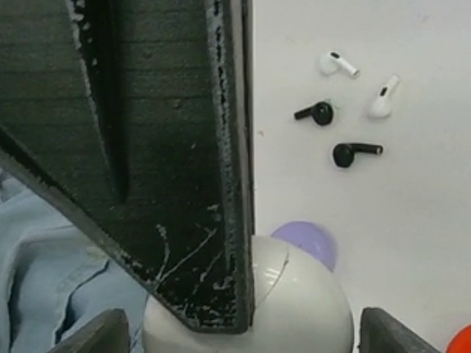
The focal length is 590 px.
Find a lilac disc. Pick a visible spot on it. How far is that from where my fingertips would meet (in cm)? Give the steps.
Where the fingertips would meet: at (242, 321), depth ≈ 14.9 cm
Lilac disc: at (313, 238), depth ≈ 36.3 cm
Forward = object depth - fingertip depth = 36.3 - 14.9 = 21.4 cm
Right of the fingertips ≈ 4.1 cm
Down from the fingertips ≈ -2.4 cm
Straight-line distance = √(forward² + right² + down²) = √(21.4² + 4.1² + (-2.4)²) = 21.9 cm
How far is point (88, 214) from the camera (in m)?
0.110
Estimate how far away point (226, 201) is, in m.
0.104
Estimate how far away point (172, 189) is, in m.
0.104
